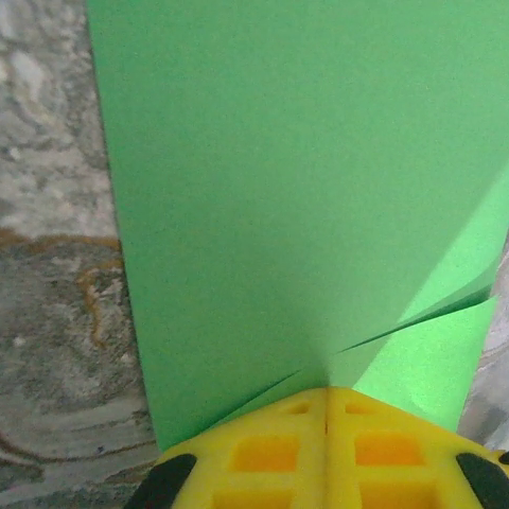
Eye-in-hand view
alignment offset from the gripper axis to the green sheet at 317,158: 0.1 centimetres to the left; 5.6 centimetres up.
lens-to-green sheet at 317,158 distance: 6.9 centimetres.
